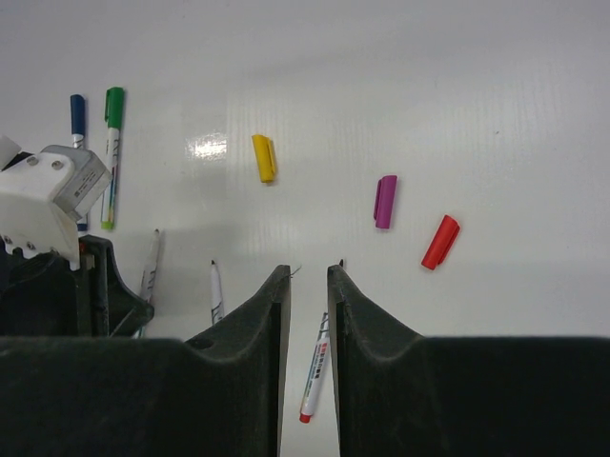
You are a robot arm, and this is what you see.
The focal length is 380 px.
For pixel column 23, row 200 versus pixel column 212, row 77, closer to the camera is pixel column 23, row 200.
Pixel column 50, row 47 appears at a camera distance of 16.0 inches.
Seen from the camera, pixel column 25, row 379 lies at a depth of 1.3 inches.
